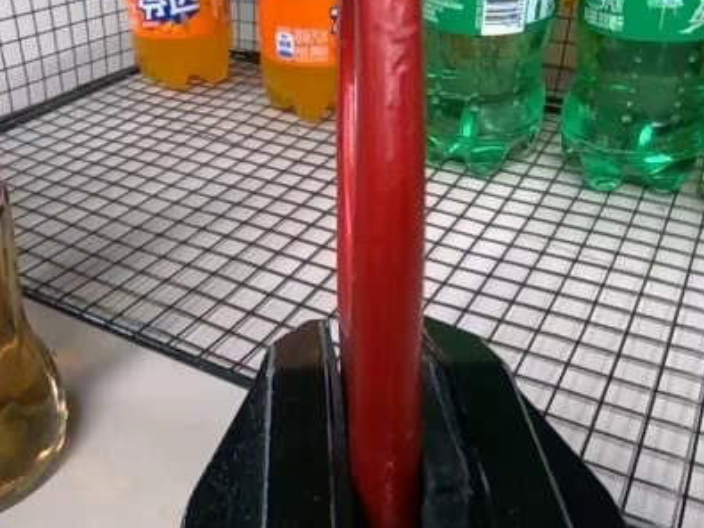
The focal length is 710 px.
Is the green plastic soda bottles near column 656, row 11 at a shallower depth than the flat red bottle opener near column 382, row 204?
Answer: no
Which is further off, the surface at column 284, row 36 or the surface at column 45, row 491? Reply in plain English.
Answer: The surface at column 284, row 36 is further.
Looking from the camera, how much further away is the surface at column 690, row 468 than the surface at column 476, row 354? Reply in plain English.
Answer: Depth difference is 10.6 cm.
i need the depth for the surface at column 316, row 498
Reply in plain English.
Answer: Maybe 5.8 cm.
